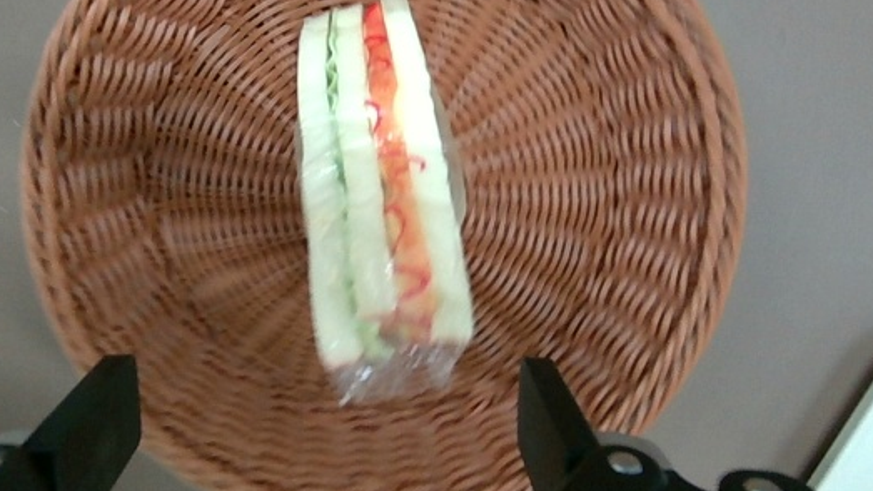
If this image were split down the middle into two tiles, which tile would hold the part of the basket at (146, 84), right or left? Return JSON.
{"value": "left"}
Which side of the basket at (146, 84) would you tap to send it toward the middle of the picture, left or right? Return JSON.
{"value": "left"}
